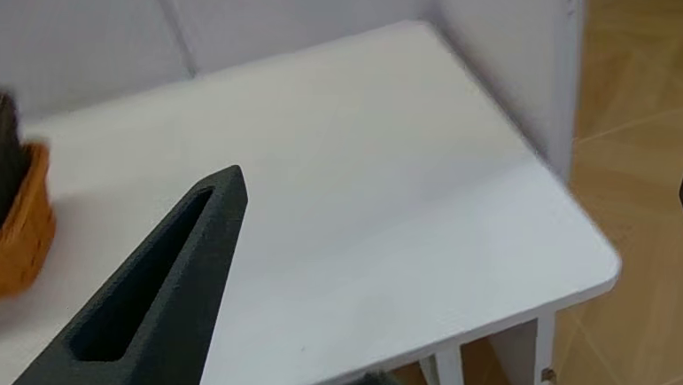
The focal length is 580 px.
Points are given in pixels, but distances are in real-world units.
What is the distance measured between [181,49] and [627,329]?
960mm

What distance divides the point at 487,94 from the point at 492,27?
0.090 m

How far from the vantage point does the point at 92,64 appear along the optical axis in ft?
2.904

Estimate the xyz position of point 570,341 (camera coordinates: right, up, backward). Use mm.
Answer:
(444, -288, -1068)

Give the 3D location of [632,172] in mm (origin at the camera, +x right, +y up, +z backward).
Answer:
(725, 51, -1387)

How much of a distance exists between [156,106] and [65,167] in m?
0.161

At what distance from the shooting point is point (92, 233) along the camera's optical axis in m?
0.670

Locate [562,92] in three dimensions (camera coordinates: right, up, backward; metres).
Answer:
(0.248, 0.112, -0.633)

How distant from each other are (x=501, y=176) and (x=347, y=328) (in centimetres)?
25.3

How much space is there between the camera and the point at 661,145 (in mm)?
1448

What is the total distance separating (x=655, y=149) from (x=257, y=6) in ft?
3.618

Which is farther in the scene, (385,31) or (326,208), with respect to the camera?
(385,31)

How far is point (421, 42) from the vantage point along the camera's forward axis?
91.0 centimetres

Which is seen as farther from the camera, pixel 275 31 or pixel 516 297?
pixel 275 31

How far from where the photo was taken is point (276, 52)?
0.945 m

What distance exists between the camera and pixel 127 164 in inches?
30.15

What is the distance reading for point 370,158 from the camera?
2.310 ft

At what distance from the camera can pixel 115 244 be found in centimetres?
65.1

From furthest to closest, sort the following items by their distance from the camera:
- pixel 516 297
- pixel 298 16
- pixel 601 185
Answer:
1. pixel 601 185
2. pixel 298 16
3. pixel 516 297

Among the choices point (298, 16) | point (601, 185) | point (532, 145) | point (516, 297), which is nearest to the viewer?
point (516, 297)

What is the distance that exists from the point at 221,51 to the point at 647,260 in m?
0.961

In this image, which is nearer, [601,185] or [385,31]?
[385,31]

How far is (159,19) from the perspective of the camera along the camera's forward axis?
87.2 centimetres
